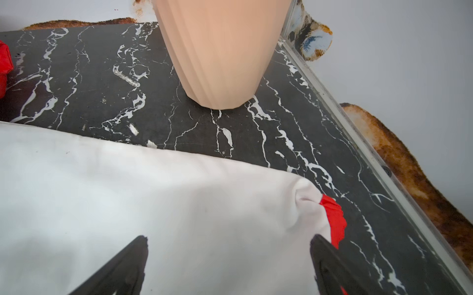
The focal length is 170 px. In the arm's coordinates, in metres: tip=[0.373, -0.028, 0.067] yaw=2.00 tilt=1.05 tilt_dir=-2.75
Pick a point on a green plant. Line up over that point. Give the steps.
Green plant: pixel (219, 51)
Spot straight below the gripper: (227, 250)
Error right in the picture ≈ -0.013 m
Error up in the picture ≈ 0.133 m
Picture right, in the arm's axes = (cos(yaw), sin(yaw)) = (cos(2.00), sin(2.00)) = (-0.416, 0.909)
Picture up, in the arm's axes = (-sin(yaw), cos(yaw)) = (-0.909, -0.416)
Move = error right * picture right + error up * picture up = -0.013 * (-0.416, 0.909) + 0.133 * (-0.909, -0.416) = (-0.115, -0.067) m
New position = tip + move = (0.373, -0.028) + (-0.115, -0.067) = (0.258, -0.095) m
Length of the move = sqrt((-0.115)^2 + (-0.067)^2) = 0.133 m
Lined up to begin with (within 0.02 m)? 0.133 >= 0.02, so no
